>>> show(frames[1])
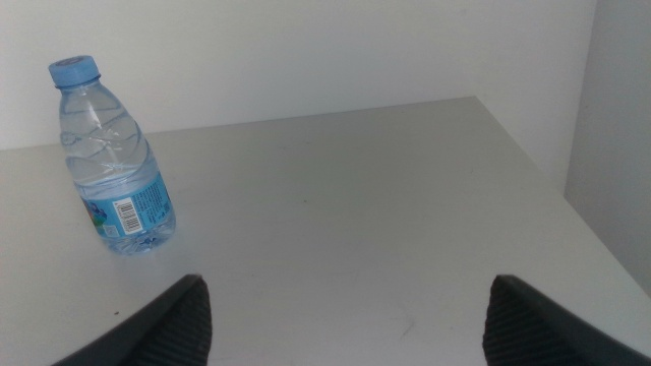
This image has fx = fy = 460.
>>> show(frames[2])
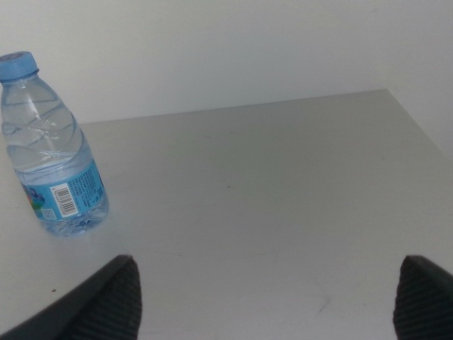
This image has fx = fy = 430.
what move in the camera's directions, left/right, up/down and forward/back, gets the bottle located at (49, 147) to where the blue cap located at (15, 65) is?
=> Left by 0.6 inches, up by 2.4 inches and back by 1.0 inches.
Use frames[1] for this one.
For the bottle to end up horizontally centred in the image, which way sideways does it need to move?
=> Right.
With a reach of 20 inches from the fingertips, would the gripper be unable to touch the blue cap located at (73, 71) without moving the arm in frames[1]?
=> No.
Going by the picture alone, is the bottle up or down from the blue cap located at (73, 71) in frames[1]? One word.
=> Down.
